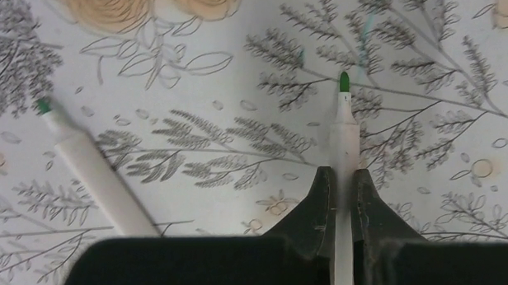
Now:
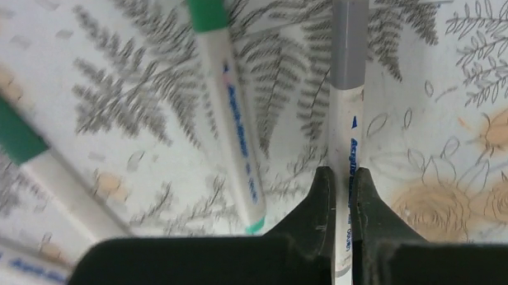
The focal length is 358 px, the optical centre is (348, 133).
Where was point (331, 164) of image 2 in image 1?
on the gripper
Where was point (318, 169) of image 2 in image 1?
on the gripper
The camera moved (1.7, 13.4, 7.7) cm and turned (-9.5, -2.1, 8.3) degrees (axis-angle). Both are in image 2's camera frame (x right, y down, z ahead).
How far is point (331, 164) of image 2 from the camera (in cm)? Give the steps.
Match in image 1: it moves with the camera, so can't triangulate
Depth by eye ≈ 13.8 cm
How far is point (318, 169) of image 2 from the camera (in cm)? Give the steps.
Match in image 1: it moves with the camera, so can't triangulate
Depth by eye ≈ 14.2 cm
